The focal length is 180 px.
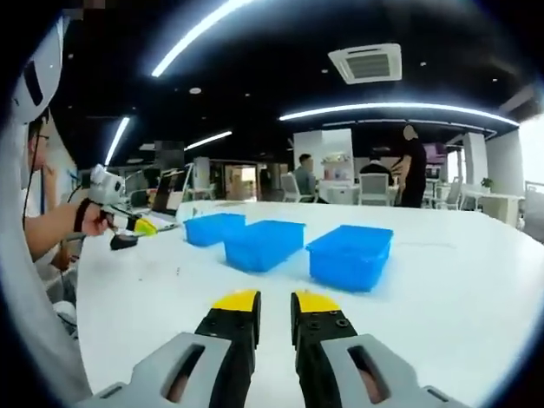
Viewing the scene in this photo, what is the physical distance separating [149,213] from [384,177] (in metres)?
2.615

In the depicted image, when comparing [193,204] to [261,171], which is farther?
[261,171]

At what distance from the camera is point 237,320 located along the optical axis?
0.069 meters

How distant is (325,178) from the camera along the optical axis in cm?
397.1

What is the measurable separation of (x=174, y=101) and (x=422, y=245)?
3980mm

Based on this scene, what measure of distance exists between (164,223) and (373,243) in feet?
2.365

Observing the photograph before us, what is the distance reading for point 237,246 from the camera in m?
0.331

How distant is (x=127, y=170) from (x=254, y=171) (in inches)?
150.58

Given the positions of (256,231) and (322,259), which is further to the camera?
(256,231)

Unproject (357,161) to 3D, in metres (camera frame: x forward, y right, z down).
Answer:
(4.380, 2.238, -1.139)

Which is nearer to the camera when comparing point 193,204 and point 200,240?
point 200,240

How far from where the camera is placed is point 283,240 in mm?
346

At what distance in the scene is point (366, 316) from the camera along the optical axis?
16.7 cm

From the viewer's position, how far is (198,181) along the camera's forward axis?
4528mm

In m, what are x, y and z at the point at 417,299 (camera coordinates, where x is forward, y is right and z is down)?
(0.164, 0.198, 0.131)

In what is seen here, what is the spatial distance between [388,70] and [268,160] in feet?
11.356

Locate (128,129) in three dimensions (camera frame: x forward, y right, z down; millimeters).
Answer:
(3358, -3696, -1917)

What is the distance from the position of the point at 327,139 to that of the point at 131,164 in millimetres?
5435

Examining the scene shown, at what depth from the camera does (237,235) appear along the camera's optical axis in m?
0.392

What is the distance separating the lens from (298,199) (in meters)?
2.664

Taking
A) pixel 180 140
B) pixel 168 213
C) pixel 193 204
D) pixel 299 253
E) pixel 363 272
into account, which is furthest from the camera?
pixel 180 140

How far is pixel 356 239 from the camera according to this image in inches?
14.18

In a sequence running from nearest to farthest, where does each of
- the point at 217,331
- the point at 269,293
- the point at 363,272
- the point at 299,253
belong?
the point at 217,331 → the point at 363,272 → the point at 269,293 → the point at 299,253
